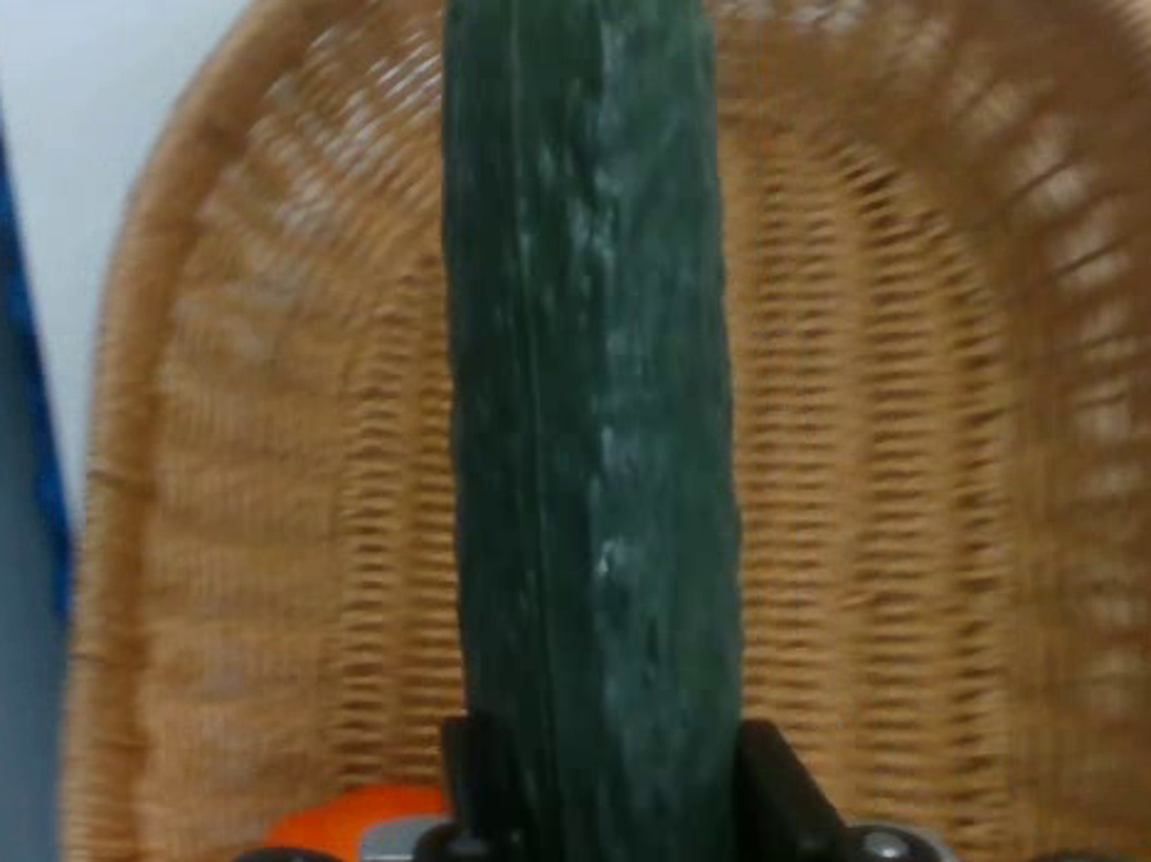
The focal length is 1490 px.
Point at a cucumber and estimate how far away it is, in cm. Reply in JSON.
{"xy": [597, 486], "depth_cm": 15.4}
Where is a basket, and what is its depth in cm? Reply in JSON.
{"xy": [242, 560], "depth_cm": 41.5}
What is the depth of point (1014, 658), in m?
0.36
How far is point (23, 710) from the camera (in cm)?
71.9
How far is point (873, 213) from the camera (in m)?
0.39
